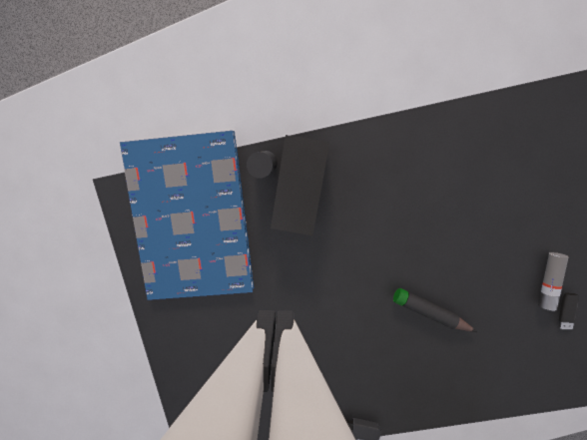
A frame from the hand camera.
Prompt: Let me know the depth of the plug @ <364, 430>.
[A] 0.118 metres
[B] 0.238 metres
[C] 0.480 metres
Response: C

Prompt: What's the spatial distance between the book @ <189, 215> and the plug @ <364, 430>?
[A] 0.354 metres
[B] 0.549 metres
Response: A

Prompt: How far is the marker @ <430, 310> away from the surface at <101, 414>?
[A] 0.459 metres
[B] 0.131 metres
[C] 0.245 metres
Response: A

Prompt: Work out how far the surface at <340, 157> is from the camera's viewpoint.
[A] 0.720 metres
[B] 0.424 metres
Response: B

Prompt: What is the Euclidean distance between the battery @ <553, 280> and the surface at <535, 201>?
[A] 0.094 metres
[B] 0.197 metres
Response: A

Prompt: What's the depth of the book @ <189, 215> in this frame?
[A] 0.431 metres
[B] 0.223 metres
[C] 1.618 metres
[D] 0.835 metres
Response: A

